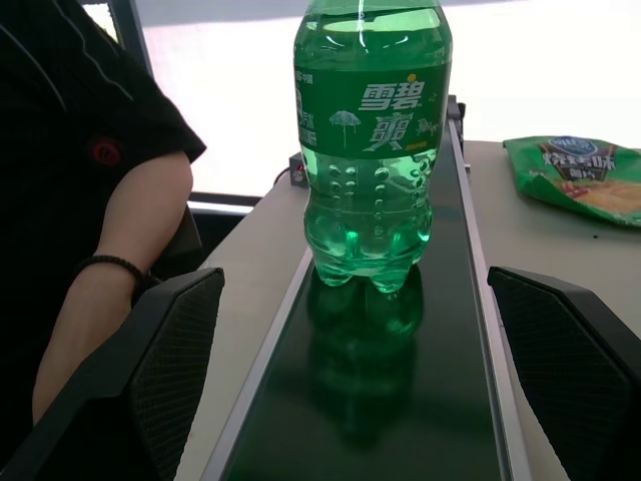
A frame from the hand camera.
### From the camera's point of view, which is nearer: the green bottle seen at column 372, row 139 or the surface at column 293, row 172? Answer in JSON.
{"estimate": "green bottle seen at column 372, row 139"}

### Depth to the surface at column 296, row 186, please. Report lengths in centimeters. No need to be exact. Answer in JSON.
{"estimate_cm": 48}

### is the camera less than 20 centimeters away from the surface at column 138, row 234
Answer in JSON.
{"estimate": false}

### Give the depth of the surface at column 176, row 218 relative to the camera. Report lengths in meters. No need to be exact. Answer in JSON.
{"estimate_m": 0.49}

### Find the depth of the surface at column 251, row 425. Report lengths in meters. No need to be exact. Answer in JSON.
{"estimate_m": 0.14}

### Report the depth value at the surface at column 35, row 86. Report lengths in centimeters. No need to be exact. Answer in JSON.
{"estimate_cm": 40}

